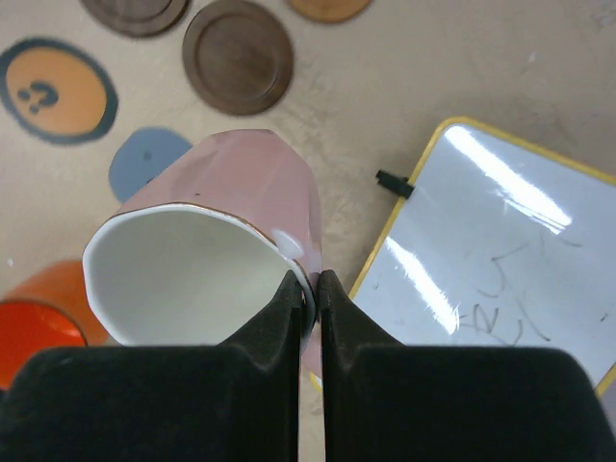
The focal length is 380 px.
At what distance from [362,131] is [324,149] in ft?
0.125

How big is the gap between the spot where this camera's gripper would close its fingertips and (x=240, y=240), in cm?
5.2

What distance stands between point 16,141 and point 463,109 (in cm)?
39.4

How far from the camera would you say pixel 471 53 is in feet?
1.099

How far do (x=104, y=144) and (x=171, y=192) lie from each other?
0.814 ft

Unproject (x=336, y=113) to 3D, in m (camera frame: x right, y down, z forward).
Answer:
(0.020, -0.110, 0.338)

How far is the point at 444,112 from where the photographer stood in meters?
0.349

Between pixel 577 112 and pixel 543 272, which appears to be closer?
pixel 543 272

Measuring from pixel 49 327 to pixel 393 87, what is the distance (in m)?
0.390

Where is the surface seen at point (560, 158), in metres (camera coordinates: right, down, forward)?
(0.191, -0.060, 0.290)

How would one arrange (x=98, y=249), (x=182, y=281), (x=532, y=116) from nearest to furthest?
(x=98, y=249), (x=182, y=281), (x=532, y=116)

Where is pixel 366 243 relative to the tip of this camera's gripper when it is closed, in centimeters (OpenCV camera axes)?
(5.3, -0.8, 23.2)

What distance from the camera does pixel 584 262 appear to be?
0.289 metres

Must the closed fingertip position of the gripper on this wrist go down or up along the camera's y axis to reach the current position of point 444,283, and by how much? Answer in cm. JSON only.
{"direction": "down", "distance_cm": 2.6}

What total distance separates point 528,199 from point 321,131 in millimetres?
183

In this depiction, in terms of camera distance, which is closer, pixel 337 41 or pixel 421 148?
pixel 337 41

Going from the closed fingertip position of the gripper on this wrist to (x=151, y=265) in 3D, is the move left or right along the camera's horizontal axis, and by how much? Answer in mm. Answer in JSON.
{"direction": "left", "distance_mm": 65}

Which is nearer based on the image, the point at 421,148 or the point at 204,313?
the point at 204,313

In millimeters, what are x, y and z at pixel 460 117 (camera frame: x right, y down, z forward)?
(124, -100, 318)

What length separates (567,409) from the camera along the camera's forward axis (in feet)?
0.101

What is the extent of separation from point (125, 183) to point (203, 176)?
0.777 feet

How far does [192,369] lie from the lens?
1.31 inches

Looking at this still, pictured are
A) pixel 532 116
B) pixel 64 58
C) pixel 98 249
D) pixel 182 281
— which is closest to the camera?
pixel 98 249

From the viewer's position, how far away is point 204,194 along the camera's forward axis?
12.5 centimetres

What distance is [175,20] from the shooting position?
29.8 cm

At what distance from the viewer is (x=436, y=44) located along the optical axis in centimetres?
33.0

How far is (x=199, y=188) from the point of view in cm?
13.0
